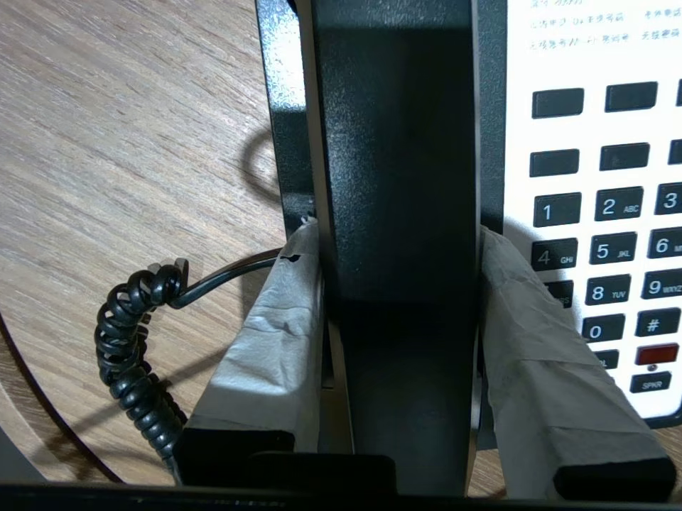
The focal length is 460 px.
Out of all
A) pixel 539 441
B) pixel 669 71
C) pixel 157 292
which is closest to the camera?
pixel 539 441

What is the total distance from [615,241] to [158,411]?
18.7cm

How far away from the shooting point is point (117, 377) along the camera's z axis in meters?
0.192

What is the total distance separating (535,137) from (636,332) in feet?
0.256

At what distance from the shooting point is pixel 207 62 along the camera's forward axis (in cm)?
18.2

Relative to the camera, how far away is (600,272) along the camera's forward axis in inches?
6.03

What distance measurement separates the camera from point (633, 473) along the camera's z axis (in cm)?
7.3

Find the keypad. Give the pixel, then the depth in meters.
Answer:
[616,242], 0.150 meters

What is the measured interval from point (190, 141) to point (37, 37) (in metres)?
0.067

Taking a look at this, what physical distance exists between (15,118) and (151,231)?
66mm

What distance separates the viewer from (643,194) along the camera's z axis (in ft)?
0.479

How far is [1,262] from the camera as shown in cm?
19.4

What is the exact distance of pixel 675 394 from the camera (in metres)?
0.165

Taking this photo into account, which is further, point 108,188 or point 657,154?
point 108,188

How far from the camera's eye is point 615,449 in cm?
7.6

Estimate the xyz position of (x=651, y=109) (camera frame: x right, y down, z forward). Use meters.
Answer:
(0.096, -0.045, 0.139)

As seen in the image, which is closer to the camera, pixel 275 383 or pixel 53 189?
pixel 275 383

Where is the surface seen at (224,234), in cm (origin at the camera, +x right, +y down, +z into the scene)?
(-4.8, -0.9, 19.6)
